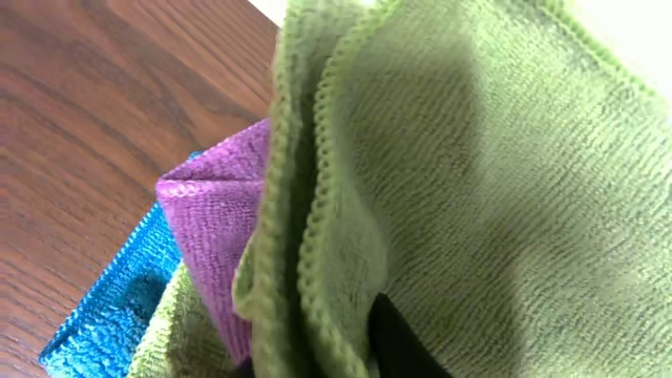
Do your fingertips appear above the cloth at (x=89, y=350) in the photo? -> Yes.
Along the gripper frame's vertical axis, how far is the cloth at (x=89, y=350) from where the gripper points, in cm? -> 2.1 cm down.
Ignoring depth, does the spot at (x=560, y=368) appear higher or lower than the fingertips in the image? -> Lower.
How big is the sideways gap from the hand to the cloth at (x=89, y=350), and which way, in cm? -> 7.8 cm left.
